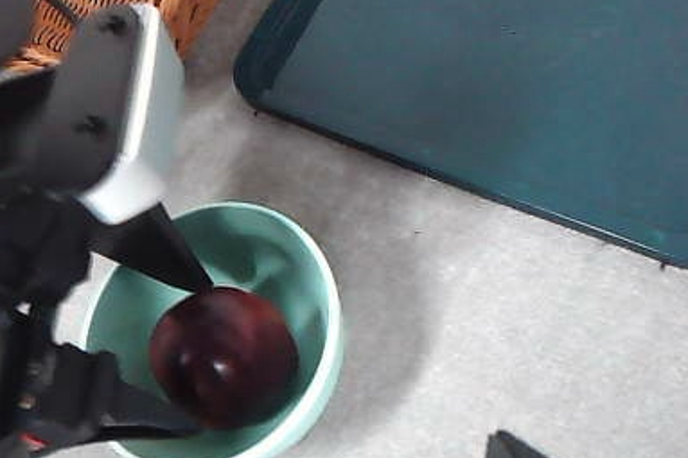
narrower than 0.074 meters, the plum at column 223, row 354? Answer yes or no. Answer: yes
